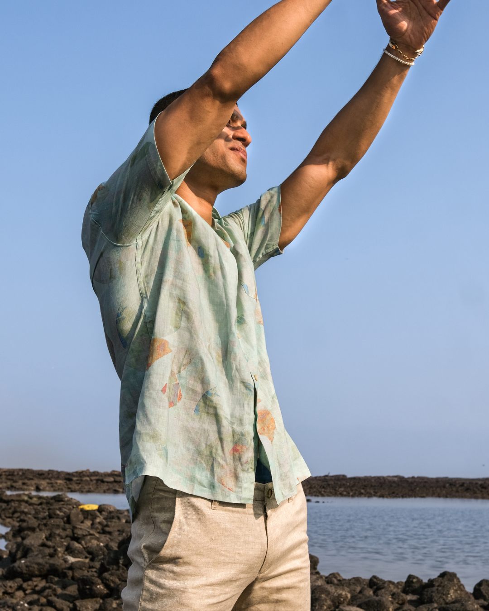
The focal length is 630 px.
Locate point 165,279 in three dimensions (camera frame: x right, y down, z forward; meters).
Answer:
(-0.17, -0.06, 1.39)

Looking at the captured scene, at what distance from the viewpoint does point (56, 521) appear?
8.06m

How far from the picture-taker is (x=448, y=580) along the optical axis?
457cm

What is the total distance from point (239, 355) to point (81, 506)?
30.8ft

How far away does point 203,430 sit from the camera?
132 cm

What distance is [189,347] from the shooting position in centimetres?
135

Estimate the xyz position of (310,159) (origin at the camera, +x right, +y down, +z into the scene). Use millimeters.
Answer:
(204, -453, 1952)

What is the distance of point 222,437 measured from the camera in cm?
132

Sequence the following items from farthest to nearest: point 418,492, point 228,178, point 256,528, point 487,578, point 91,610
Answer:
point 418,492
point 487,578
point 91,610
point 228,178
point 256,528

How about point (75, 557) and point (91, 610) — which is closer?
point (91, 610)

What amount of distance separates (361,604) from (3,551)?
4.09m

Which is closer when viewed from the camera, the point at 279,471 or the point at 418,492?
the point at 279,471

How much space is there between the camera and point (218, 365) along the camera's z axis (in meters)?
1.40

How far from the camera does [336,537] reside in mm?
7988

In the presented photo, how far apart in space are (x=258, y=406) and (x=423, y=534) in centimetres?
750

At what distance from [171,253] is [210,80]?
38cm

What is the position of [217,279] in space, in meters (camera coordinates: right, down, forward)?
(-0.06, -0.06, 1.48)

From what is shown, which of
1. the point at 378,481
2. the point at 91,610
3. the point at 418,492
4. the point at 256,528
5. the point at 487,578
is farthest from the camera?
the point at 378,481

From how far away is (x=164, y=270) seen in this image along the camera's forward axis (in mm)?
1403

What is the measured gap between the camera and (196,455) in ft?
4.26

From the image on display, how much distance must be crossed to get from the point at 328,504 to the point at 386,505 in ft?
4.23

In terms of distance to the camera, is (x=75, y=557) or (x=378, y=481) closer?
(x=75, y=557)

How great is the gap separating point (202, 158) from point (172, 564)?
1023 millimetres
